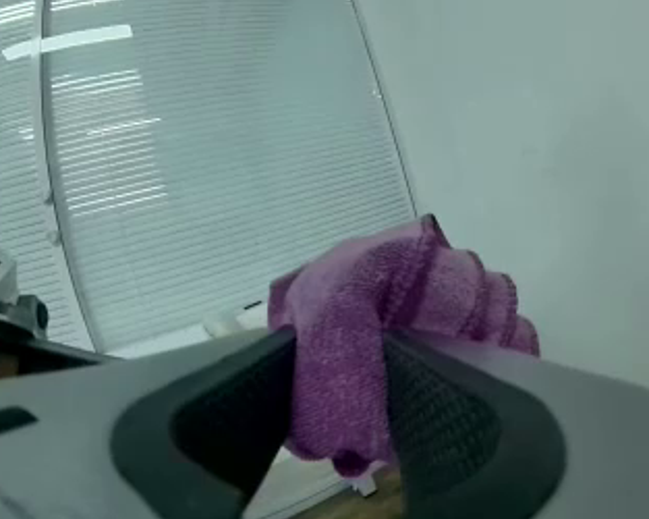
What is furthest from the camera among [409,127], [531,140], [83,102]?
[409,127]

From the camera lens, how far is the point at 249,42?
820 mm

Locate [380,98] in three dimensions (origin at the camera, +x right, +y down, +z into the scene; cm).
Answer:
(20.6, -57.5, 101.7)

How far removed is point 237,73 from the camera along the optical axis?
0.82 metres

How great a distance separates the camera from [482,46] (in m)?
0.79

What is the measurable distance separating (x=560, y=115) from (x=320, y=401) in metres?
0.99

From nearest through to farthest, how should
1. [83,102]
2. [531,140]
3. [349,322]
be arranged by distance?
[349,322] → [83,102] → [531,140]

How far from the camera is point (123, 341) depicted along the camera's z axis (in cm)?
82.0

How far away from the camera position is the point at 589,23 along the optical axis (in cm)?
50.2

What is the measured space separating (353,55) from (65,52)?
3.149 feet

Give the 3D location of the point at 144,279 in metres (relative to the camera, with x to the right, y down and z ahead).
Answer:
(-0.490, 0.074, 0.820)

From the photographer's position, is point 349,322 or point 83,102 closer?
point 349,322

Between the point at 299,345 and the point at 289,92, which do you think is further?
the point at 289,92

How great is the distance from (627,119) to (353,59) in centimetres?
89.8

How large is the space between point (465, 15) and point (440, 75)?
239 millimetres

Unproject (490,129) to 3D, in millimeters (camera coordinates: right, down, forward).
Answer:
(561, -407, 900)

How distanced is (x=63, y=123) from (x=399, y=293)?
1000 millimetres

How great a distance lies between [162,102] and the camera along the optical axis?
761 millimetres

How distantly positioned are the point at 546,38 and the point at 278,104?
847 millimetres

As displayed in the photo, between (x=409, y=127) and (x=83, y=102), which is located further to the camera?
(x=409, y=127)

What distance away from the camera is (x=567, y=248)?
837 mm

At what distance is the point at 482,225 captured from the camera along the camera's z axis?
1.08 meters

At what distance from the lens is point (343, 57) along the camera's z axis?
943mm
